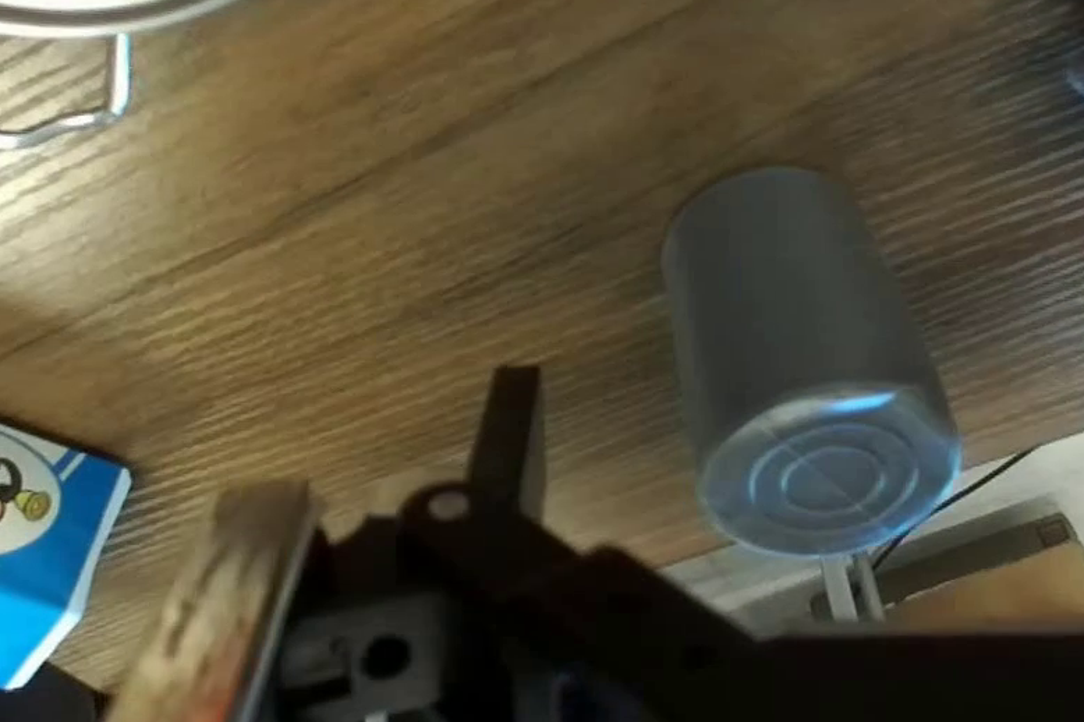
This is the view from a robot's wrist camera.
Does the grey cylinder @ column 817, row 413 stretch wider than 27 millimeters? Yes
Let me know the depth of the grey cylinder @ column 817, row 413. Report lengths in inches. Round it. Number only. 6
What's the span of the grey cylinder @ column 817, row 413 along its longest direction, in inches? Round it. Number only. 3
